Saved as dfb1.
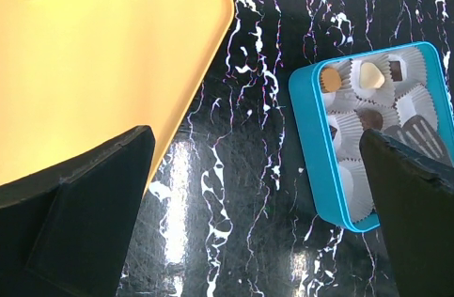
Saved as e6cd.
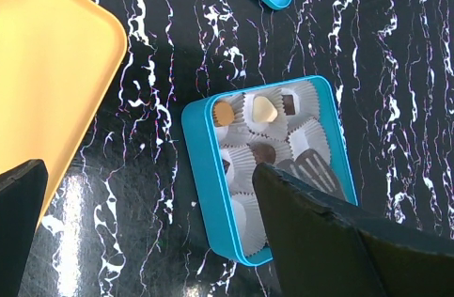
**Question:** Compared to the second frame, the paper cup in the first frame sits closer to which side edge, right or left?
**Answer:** Right

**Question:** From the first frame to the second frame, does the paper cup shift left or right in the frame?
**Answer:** Left

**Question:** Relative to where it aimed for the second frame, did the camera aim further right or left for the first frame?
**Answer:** Left

